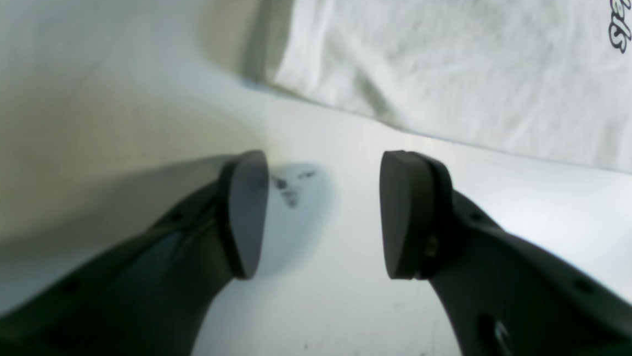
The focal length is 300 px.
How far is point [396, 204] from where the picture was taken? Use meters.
0.090 m
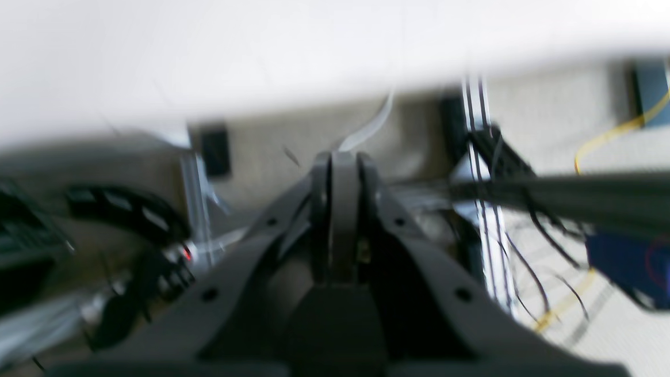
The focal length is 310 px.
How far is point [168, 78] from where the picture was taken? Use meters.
0.157 m
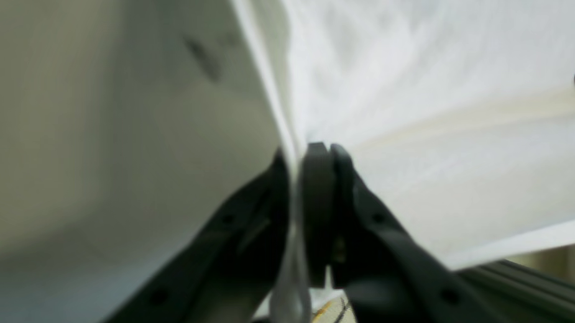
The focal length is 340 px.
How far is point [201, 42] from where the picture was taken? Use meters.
0.111 m
